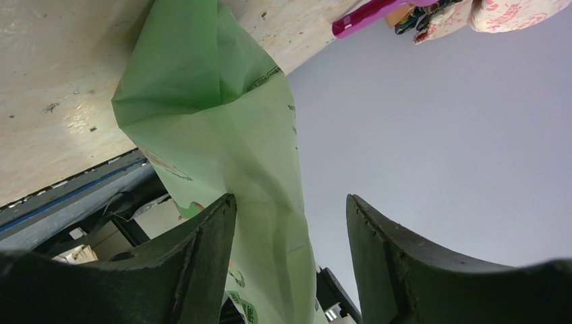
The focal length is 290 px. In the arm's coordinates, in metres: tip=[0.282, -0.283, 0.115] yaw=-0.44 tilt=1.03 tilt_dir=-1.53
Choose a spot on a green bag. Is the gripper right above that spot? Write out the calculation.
Green bag: pixel (203, 101)
Where the gripper would land: (277, 183)
Error right in the image ~ -0.006 m
Error up in the image ~ -0.006 m (as if seen from straight overhead; perspective puts the point's pixel above the landing spot)
Image right, in the arm's axes = (cos(yaw), sin(yaw)) = (cos(-0.44), sin(-0.44)) = (0.905, -0.426)
Image up, in the arm's axes = (-sin(yaw), cos(yaw)) = (0.426, 0.905)
Move = error right * image right + error up * image up = -0.006 * (0.905, -0.426) + (-0.006) * (0.426, 0.905) = (-0.008, -0.003) m
Goal = tip + move = (0.282, -0.283) + (-0.008, -0.003) = (0.274, -0.286) m
Length of the move = sqrt((-0.008)**2 + (-0.003)**2) = 0.009 m
Lined up (within 0.02 m)? 0.009 < 0.02, so yes
